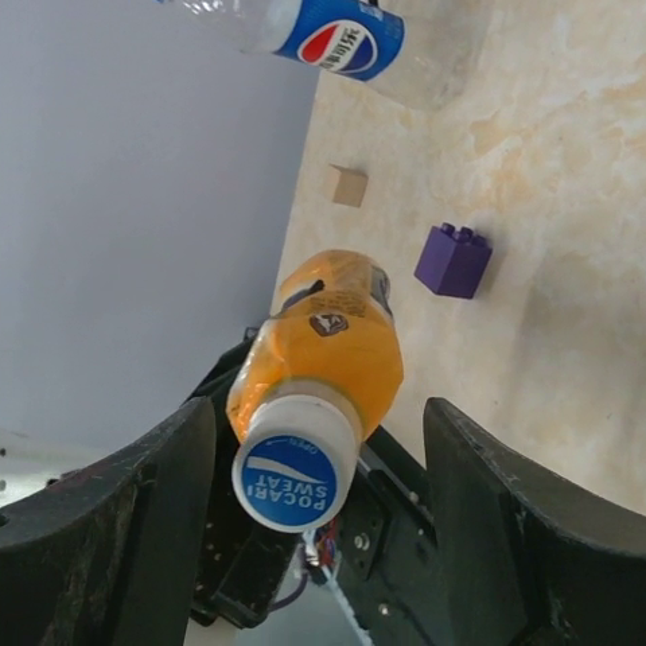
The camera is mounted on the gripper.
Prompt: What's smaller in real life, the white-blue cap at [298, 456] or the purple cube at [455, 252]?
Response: The white-blue cap

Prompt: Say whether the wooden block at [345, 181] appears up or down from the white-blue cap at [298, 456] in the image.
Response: Up

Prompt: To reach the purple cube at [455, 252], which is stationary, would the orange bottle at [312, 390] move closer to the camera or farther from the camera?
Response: Farther

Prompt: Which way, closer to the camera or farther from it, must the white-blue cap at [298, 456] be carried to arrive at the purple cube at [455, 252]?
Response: Farther

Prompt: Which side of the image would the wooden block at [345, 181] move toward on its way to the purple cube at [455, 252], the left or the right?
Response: Right

